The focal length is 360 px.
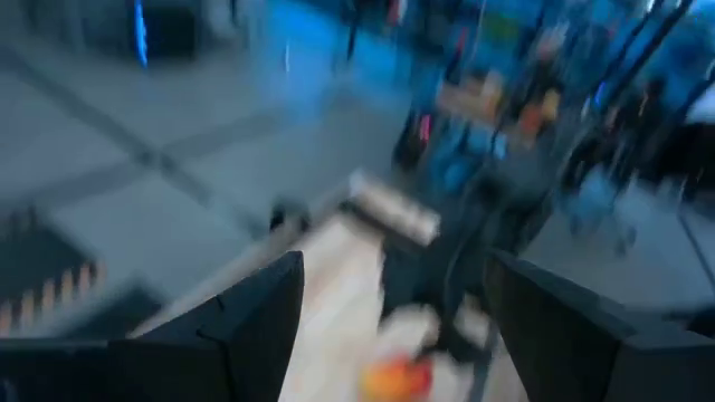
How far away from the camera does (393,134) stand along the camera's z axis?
11.608 ft

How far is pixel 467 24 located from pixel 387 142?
148.7 centimetres

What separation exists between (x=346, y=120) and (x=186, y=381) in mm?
3530

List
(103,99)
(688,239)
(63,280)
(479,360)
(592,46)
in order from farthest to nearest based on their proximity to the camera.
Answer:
(688,239) > (592,46) > (103,99) > (63,280) > (479,360)

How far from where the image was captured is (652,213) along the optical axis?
3.544m

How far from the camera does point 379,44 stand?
3.984m

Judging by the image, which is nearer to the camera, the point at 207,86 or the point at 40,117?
the point at 40,117

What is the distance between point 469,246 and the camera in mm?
329

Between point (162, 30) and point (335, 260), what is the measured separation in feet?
10.930

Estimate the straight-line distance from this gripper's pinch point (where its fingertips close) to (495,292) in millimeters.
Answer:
29

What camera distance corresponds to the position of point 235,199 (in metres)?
2.157

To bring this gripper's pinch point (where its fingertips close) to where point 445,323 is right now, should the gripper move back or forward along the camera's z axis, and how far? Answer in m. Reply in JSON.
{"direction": "forward", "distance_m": 0.289}

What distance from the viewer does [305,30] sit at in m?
4.108

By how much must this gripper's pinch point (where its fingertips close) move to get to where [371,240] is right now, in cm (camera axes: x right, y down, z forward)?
(1.4, 6.5, 74.2)

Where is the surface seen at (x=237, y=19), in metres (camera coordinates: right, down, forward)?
(-1.384, -2.074, 4.020)

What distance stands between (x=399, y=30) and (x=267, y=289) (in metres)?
4.235

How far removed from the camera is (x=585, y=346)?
64 millimetres

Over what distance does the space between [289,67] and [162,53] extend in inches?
51.62

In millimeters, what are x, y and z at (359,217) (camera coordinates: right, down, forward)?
(-5, 30, 896)

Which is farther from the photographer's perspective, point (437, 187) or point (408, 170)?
point (408, 170)

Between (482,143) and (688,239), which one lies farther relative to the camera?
(688,239)

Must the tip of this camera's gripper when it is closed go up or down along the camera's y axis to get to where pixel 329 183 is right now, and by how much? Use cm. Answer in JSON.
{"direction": "up", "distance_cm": 17.0}

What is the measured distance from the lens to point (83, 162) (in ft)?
6.601

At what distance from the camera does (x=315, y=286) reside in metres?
0.699

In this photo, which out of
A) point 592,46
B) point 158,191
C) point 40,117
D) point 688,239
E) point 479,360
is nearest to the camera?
point 479,360

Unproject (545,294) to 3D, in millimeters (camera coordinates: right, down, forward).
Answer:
(39, 19, 76)

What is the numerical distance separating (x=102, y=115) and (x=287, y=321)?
2.952 metres
